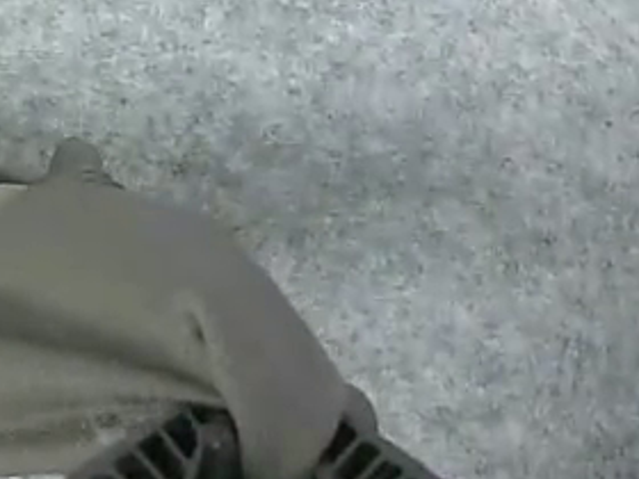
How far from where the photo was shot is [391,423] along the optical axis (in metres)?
0.33

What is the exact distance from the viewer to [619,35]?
364mm

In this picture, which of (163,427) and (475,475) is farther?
(475,475)

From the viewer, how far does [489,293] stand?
33.9 centimetres

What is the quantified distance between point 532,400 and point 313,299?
7.9 centimetres

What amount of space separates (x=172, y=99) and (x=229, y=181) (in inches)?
1.29

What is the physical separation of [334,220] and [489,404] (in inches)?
3.09

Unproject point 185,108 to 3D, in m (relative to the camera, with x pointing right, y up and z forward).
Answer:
(-0.044, 0.043, 0.337)

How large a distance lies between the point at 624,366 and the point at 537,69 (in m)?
0.11

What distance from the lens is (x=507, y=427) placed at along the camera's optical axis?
1.087ft

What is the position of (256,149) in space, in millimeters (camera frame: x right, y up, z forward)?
(-21, 30, 337)

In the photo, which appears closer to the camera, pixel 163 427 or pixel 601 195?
pixel 163 427

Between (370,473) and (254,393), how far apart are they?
0.79 inches

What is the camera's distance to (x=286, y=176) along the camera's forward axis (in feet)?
1.11

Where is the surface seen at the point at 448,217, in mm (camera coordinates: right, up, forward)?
(43, 7, 342)

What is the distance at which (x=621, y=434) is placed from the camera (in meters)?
0.34

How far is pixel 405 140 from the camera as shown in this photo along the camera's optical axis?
1.132 ft

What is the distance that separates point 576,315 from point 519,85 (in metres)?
0.08

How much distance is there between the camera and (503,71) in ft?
1.16

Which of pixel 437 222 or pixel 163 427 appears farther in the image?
pixel 437 222

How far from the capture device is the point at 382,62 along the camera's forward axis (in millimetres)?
349
